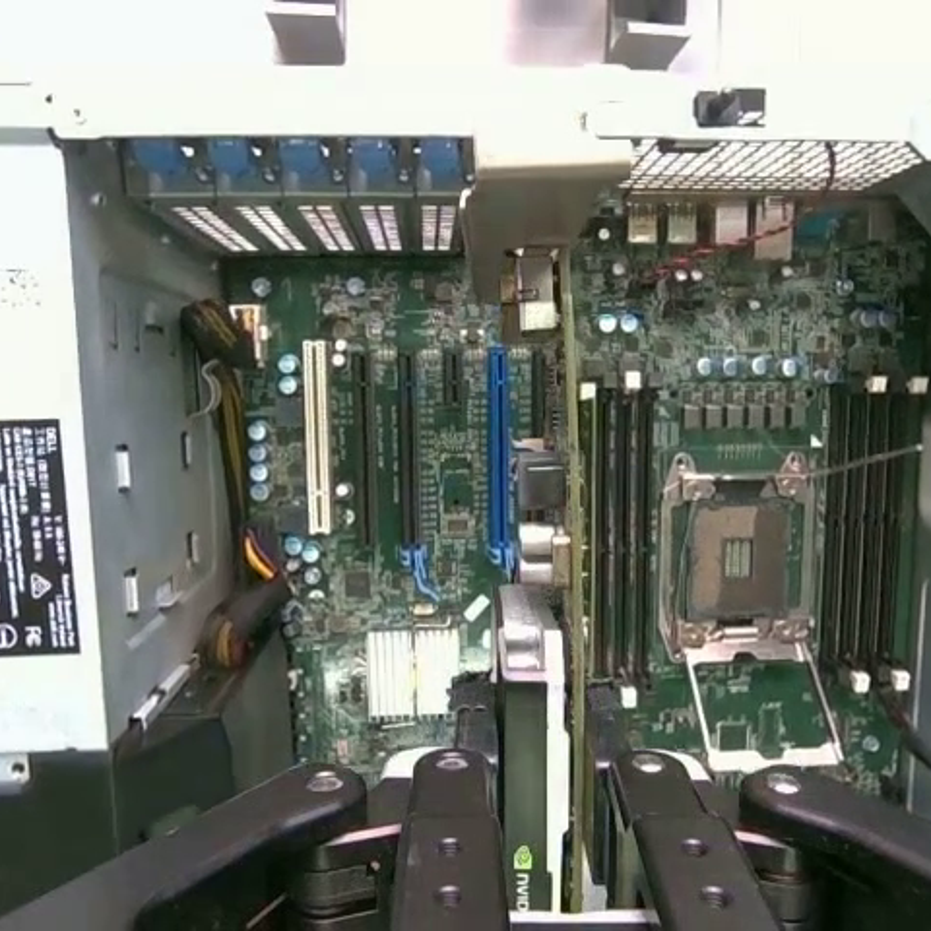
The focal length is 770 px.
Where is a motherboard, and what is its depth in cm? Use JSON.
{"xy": [751, 359], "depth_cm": 35.5}
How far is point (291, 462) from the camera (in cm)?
34.9
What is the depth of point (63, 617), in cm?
20.7
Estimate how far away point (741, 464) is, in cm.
36.5
